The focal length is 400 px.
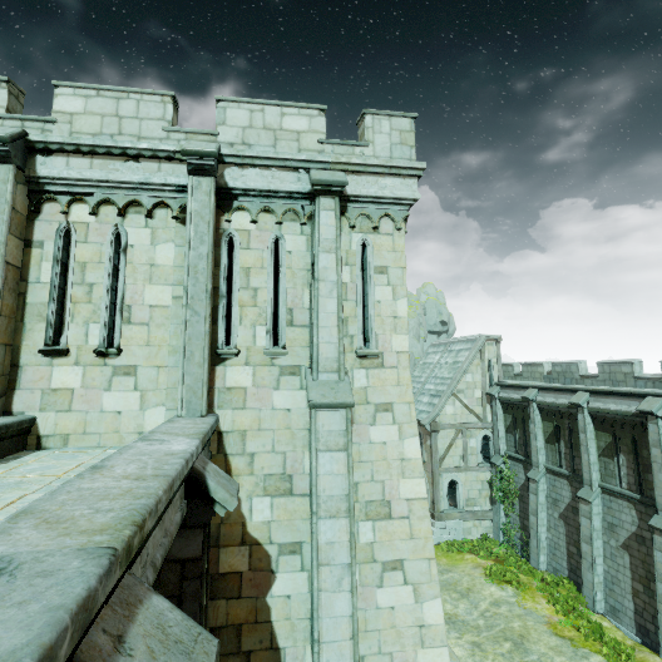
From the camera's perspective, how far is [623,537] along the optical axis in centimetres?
1917

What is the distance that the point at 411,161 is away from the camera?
8895 mm

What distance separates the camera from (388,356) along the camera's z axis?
28.3 feet

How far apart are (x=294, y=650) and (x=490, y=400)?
24.3 meters

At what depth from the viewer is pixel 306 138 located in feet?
27.8

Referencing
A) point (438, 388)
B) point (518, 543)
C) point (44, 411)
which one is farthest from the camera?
point (438, 388)

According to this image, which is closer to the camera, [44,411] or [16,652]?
[16,652]

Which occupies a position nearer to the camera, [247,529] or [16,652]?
[16,652]

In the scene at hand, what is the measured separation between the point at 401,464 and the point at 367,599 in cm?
247

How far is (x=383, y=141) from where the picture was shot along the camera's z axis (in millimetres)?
8794

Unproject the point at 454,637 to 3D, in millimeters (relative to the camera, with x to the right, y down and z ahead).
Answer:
(5110, 12730, 17941)

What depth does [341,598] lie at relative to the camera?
7265 mm

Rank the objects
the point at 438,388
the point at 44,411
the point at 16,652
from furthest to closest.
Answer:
1. the point at 438,388
2. the point at 44,411
3. the point at 16,652

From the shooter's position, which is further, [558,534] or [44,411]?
[558,534]

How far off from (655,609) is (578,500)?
15.9ft

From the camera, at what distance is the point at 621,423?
63.3 ft

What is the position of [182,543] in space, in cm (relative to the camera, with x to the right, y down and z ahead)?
(-176, 248, 481)

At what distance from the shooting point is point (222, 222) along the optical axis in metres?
8.21

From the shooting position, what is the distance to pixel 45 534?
214cm

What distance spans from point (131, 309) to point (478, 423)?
84.4 feet

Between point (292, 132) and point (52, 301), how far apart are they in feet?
19.6

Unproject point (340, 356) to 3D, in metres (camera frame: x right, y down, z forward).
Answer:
(0.17, 0.48, 8.07)

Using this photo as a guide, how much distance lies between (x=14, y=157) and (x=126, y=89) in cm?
255
